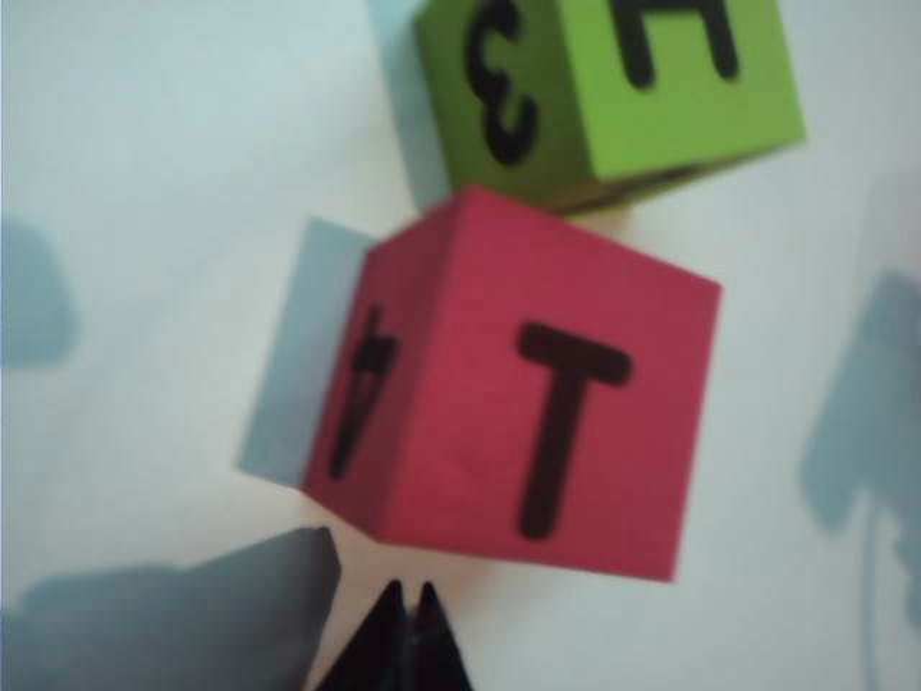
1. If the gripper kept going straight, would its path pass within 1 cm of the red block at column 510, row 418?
No.
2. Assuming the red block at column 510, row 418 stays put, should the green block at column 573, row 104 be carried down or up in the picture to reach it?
Down.
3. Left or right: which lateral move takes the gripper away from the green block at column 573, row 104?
Left.
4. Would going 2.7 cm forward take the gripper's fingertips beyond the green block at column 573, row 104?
No.
